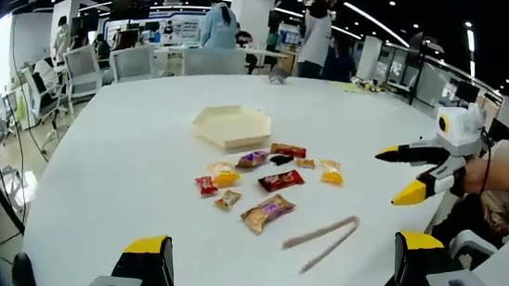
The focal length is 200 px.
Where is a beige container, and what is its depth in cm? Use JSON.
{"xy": [230, 126], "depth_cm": 52.1}
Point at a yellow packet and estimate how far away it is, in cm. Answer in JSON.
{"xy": [224, 175], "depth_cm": 33.3}
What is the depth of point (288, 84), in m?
1.137
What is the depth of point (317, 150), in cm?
50.2
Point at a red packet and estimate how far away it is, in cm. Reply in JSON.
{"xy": [281, 180], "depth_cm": 36.0}
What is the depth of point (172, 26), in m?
4.930
